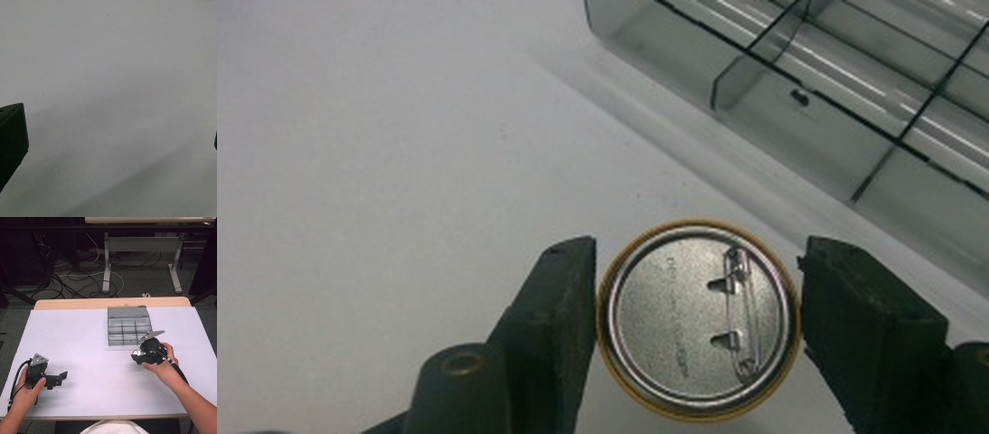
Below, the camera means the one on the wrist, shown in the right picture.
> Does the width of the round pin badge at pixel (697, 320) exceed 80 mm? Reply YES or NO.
NO
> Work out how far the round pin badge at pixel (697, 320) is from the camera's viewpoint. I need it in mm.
I'd say 95 mm.
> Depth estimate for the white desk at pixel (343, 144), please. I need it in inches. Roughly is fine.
Close to 7 in.
